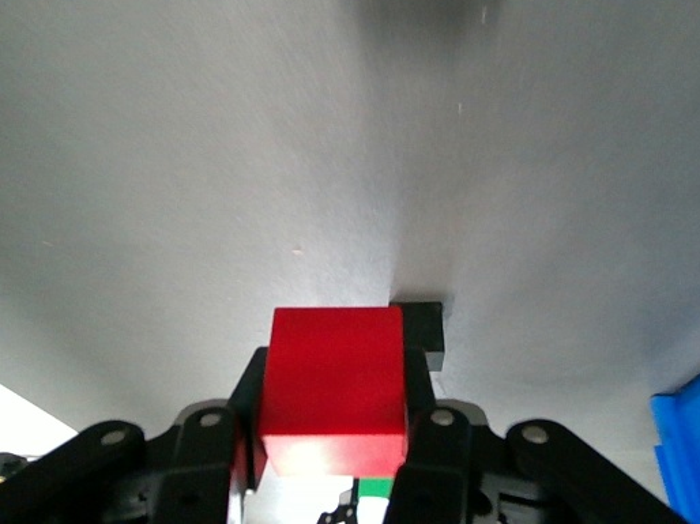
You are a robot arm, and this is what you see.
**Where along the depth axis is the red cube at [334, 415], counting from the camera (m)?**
Approximately 0.124 m.

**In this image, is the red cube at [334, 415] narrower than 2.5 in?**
Yes.

